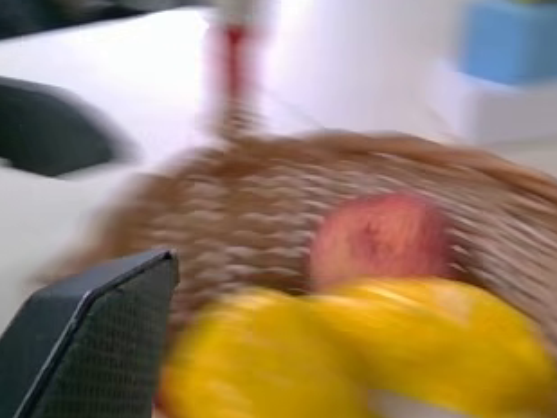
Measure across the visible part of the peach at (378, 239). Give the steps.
True size: about 5.4 cm
Edges: (310, 247), (450, 232)
Apparent size = sqrt((450 - 310)^2 + (247 - 232)^2) = 141 px
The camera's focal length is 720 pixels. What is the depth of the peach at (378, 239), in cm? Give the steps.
Distance = focal length * true size / apparent size = 720 * 5.4 / 141 = 27.6 cm
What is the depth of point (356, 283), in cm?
24.4
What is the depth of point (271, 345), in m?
0.183
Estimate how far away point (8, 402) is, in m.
0.062
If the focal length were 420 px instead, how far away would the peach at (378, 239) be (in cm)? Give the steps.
Distance = focal length * true size / apparent size = 420 * 5.4 / 141 = 16.1 cm
